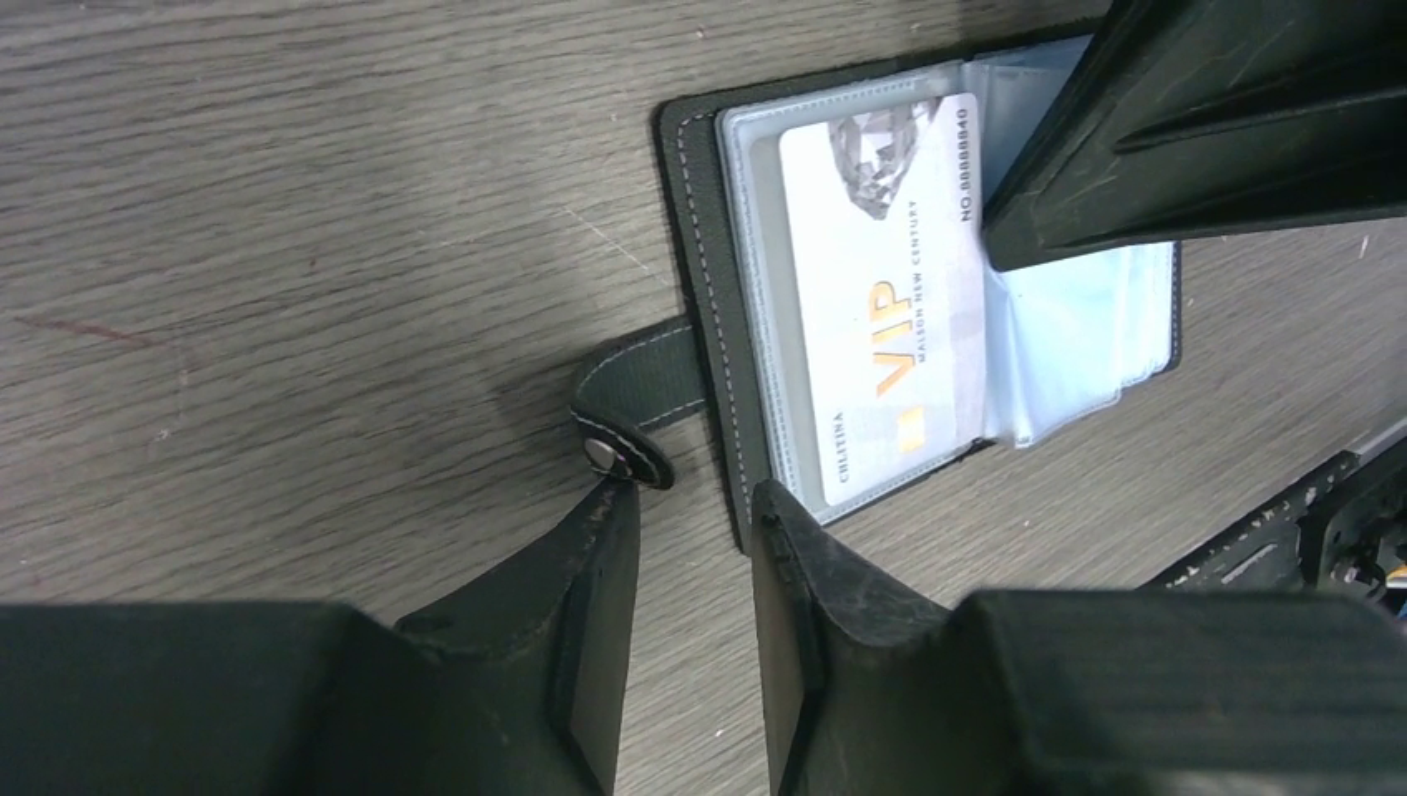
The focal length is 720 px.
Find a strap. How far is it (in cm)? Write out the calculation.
Position in the image: (637, 390)
Endpoints: (577, 376), (698, 410)
Span in the image = √((698 − 577)² + (410 − 376)²) = 126 px
Actual span ≈ 2.7 cm
Depth = focal length × actual span ÷ span in the image = 720 × 2.7 ÷ 126 = 15.4 cm
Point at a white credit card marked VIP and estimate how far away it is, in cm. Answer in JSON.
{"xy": [881, 166], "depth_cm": 15.3}
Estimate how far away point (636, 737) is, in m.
0.175
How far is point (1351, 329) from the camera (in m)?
0.293
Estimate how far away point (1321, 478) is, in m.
0.318
